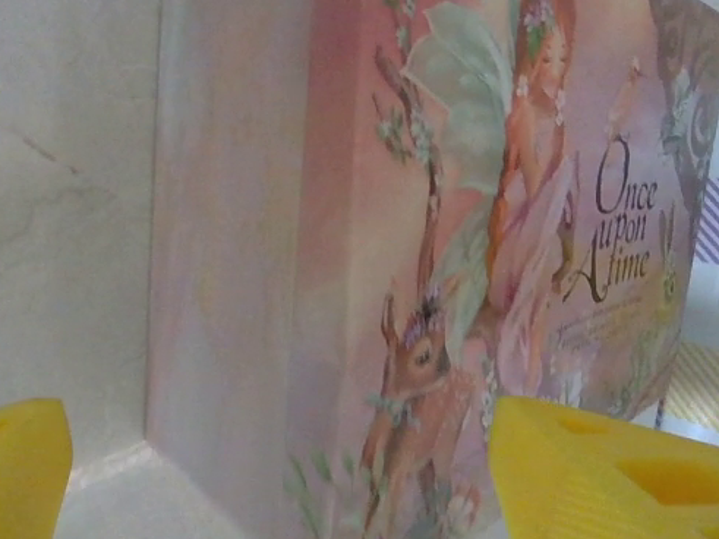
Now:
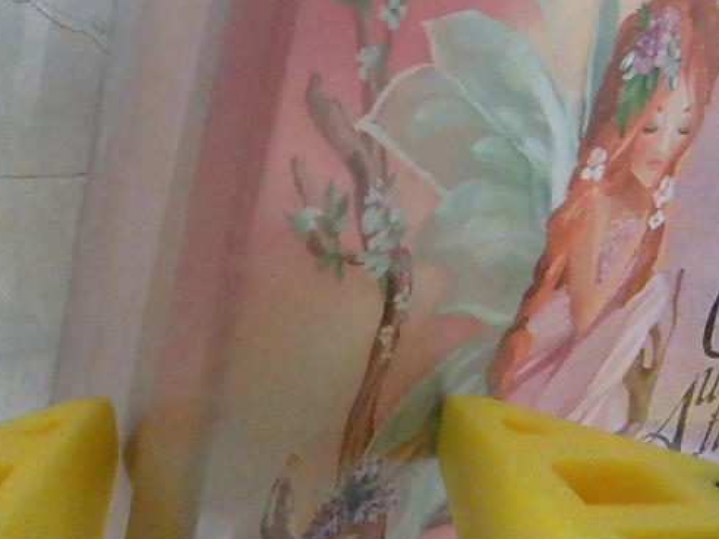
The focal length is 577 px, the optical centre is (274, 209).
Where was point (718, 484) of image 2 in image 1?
on the gripper
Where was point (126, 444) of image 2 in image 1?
moved
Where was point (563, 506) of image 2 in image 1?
on the gripper
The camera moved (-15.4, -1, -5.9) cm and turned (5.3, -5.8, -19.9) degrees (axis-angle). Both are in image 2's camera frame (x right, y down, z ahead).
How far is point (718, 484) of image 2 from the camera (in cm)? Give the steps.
Match in image 1: it moves with the camera, so can't triangulate
Estimated depth ≈ 6.3 cm
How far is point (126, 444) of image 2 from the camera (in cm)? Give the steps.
Match in image 1: it moved, so can't triangulate
Estimated depth ≈ 8.7 cm
